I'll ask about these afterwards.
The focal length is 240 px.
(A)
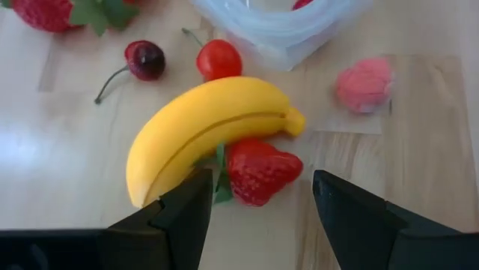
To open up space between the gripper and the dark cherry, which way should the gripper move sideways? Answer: right
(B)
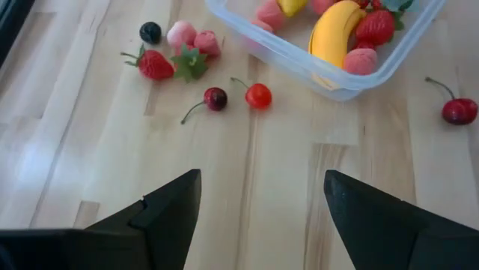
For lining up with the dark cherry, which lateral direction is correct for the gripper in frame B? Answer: right
